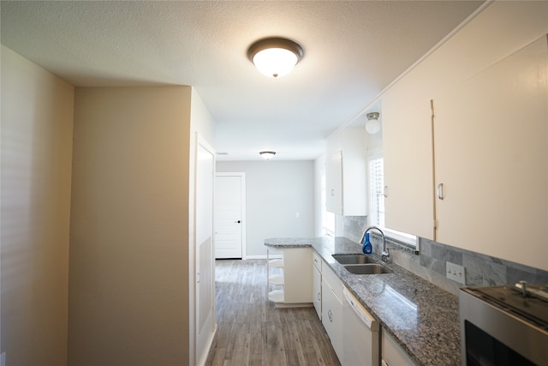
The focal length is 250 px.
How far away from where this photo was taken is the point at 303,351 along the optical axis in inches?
101

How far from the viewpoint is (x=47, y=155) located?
1.70 m

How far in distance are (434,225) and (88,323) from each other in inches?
96.7

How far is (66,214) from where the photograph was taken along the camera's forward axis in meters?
1.85

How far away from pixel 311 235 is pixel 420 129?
514 centimetres

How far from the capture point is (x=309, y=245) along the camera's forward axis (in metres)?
3.44

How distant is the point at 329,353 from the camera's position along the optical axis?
251cm

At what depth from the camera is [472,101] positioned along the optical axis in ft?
3.53

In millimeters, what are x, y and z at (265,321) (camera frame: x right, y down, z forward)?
(-115, 1756, 3178)

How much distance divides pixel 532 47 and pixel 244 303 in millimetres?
3869

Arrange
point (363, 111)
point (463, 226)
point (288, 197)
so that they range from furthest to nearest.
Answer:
1. point (288, 197)
2. point (363, 111)
3. point (463, 226)

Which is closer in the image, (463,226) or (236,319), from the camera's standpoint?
(463,226)

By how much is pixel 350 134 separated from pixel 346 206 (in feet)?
2.92

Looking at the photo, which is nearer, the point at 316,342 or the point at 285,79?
the point at 285,79

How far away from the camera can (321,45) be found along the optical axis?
1.38 meters

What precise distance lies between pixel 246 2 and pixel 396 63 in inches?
40.4

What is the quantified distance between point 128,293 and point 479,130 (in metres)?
2.37

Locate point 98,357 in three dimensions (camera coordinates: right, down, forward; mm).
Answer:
(-1319, 1309, 1869)

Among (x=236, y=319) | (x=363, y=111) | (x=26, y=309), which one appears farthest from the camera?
(x=236, y=319)

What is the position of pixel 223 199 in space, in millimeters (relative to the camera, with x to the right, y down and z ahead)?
(-1265, 411, 6301)

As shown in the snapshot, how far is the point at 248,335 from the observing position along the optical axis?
112 inches

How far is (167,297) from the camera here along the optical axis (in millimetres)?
1878
